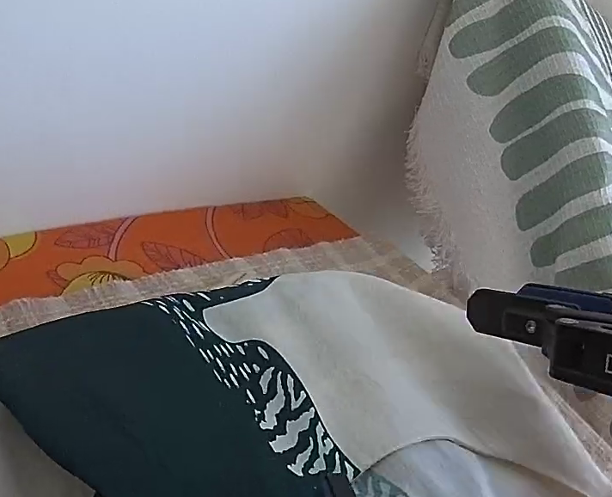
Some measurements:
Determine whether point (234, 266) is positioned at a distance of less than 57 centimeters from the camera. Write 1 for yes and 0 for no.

1

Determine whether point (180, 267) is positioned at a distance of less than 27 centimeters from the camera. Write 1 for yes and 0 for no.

0

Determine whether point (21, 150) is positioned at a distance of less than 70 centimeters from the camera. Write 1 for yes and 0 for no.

1

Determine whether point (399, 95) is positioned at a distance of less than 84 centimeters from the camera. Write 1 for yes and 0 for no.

1

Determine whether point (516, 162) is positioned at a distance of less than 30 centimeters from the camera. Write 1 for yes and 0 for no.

0

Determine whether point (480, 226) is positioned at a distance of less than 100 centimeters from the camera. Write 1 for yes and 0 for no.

1

